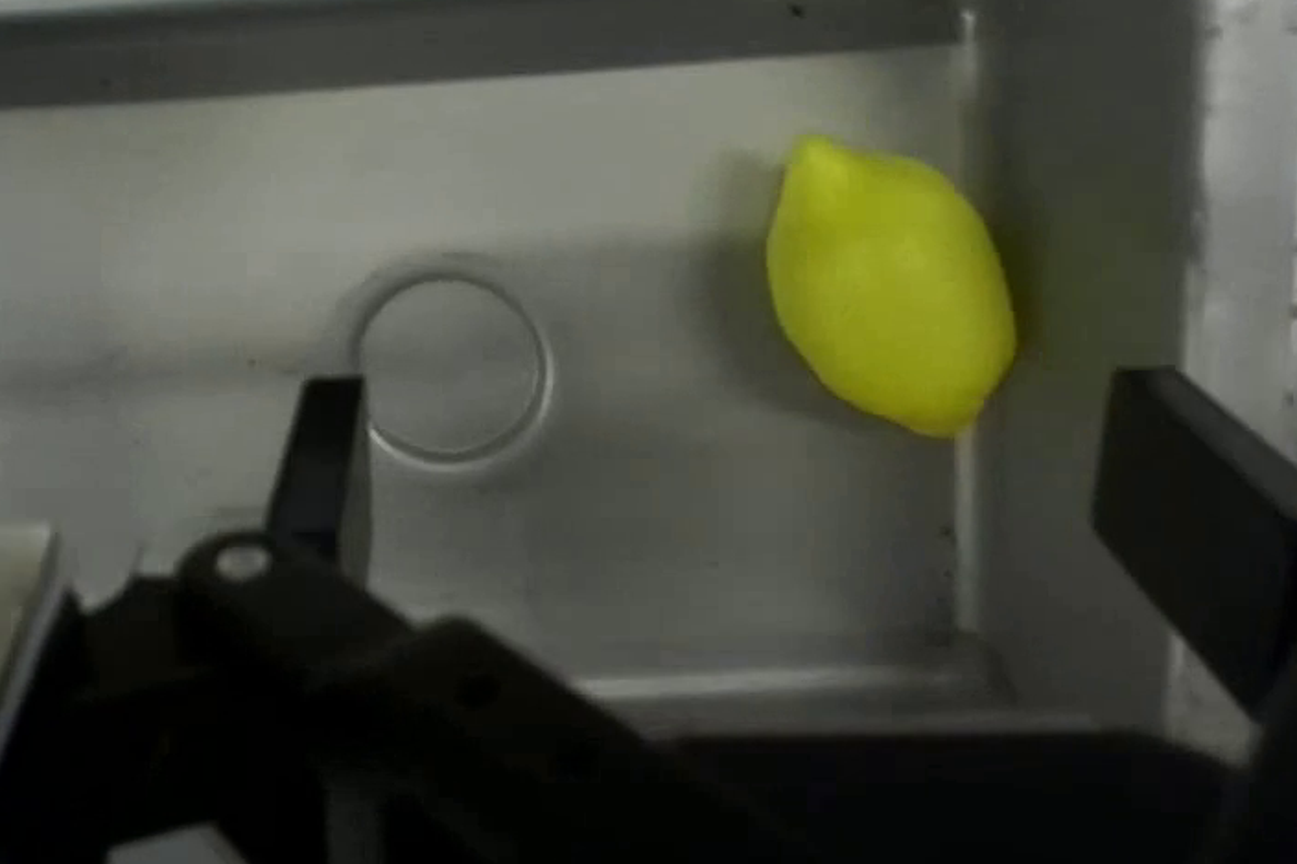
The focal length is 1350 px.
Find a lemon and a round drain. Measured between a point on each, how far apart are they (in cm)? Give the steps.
Lemon: pixel (885, 269), depth ≈ 22.8 cm
Round drain: pixel (450, 347), depth ≈ 26.0 cm
Difference across the image ≈ 7.6 cm
Depth difference = 26.0 - 22.8 = 3.2 cm
Straight-line distance = sqrt(difference across the image^2 + depth difference^2) = sqrt(7.6^2 + 3.2^2) = 8.2 cm
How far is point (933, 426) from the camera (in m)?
0.241
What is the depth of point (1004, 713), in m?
0.234
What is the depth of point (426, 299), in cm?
25.8
